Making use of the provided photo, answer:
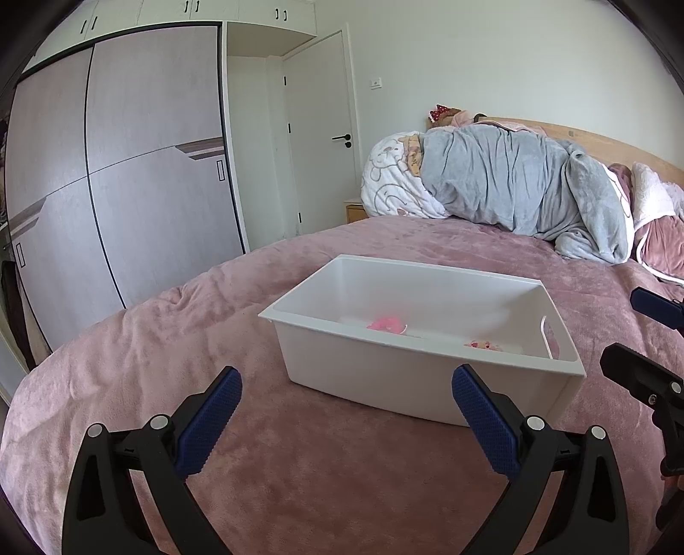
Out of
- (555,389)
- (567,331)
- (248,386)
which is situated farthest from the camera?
(248,386)

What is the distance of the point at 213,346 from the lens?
33.8 centimetres

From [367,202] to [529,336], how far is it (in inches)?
34.19

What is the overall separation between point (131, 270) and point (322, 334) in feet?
5.110

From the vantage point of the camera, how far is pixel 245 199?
7.203ft

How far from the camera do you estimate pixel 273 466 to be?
0.194m

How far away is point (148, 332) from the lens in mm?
358

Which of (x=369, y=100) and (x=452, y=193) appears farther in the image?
(x=369, y=100)

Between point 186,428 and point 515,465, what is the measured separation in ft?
0.335

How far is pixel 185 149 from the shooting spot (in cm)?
119.9

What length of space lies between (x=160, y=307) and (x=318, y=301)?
1.101 ft

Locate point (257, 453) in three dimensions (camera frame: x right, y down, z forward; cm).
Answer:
(-8.2, 15.0, 20.6)

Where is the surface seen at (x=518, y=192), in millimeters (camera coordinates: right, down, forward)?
(608, -358, 721)

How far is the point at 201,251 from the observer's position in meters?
1.491

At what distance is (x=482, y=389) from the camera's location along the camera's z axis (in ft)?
0.285

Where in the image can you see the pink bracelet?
(384, 323)

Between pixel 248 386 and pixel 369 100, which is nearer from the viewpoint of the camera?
pixel 248 386

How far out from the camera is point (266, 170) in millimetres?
2264

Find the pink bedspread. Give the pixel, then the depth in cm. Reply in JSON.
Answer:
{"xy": [299, 491], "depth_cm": 17.3}
